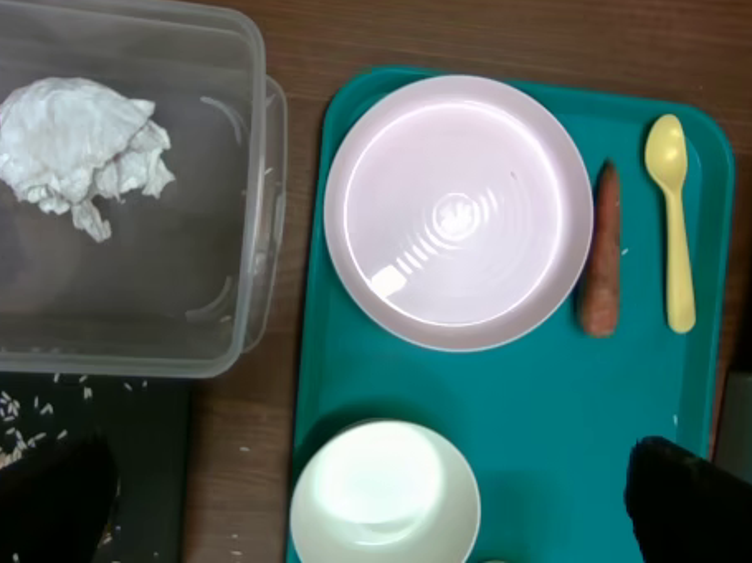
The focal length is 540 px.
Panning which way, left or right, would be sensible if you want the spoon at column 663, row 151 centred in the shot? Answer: Right.
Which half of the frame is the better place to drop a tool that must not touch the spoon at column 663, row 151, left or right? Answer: Left.
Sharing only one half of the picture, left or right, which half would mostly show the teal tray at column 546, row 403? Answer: Right.
